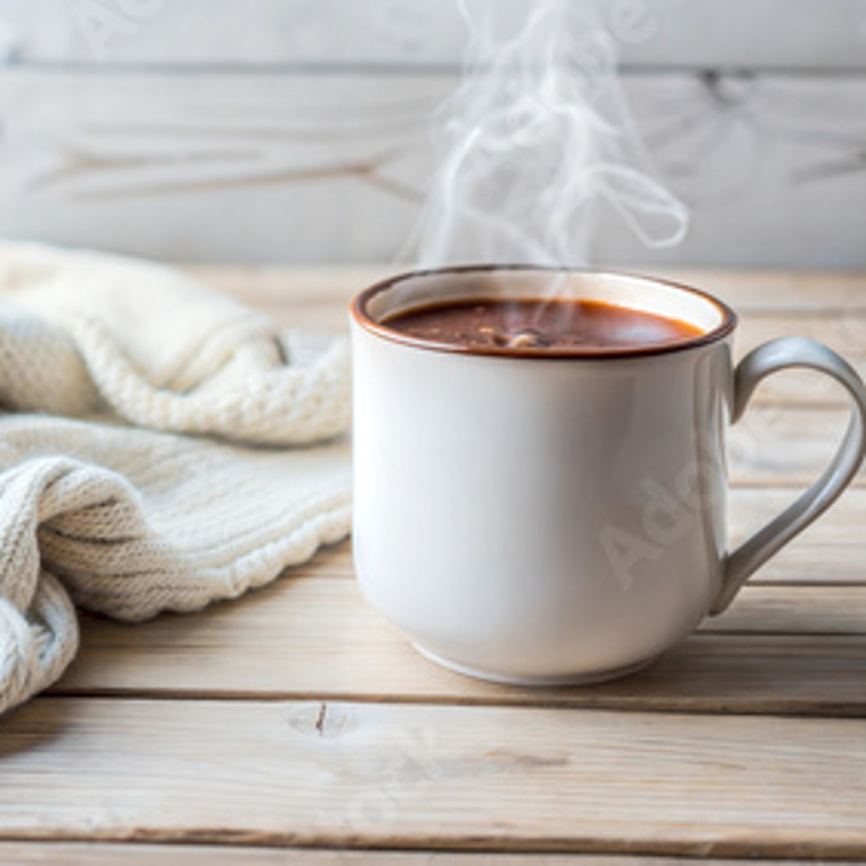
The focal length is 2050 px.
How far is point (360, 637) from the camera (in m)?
0.506
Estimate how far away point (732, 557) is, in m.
0.484
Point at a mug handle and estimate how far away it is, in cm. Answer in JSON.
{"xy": [824, 483], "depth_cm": 47.5}
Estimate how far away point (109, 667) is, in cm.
49.1
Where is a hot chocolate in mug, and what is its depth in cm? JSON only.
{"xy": [560, 465], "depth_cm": 44.9}
